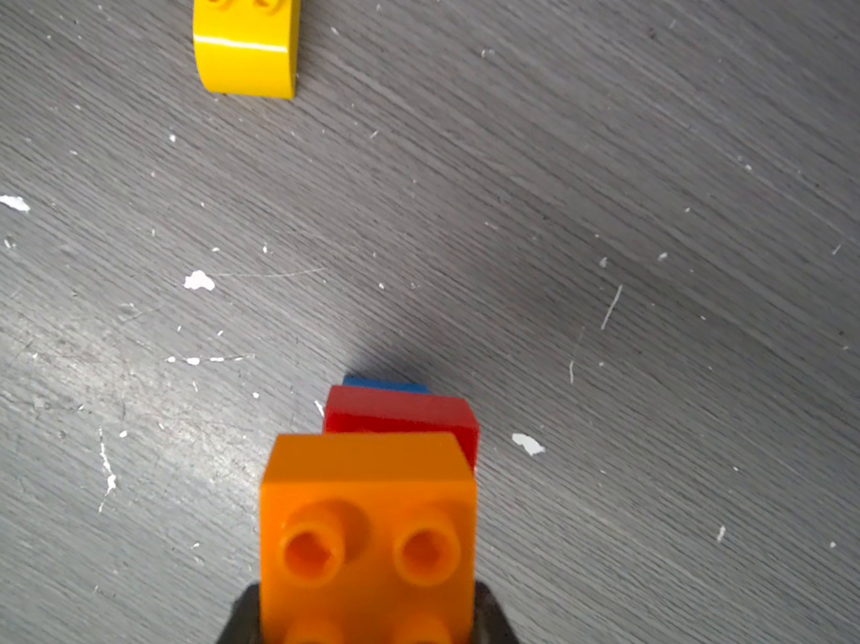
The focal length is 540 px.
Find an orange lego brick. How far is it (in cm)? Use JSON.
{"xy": [365, 499], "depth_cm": 7.6}
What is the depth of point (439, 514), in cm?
7.6
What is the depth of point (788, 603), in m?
0.20
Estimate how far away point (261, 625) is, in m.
0.07
